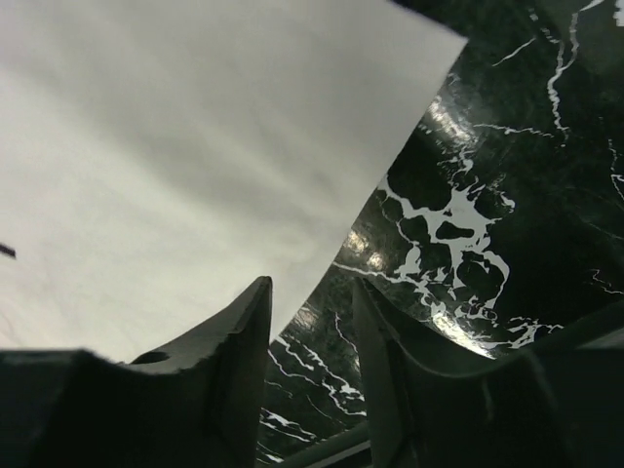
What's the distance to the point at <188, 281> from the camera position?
0.22 m
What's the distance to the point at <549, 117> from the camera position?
0.15 m
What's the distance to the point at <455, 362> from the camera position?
0.07 m
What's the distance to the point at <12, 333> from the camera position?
0.27 m
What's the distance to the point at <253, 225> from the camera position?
0.20 m
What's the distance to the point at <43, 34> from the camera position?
0.16 m
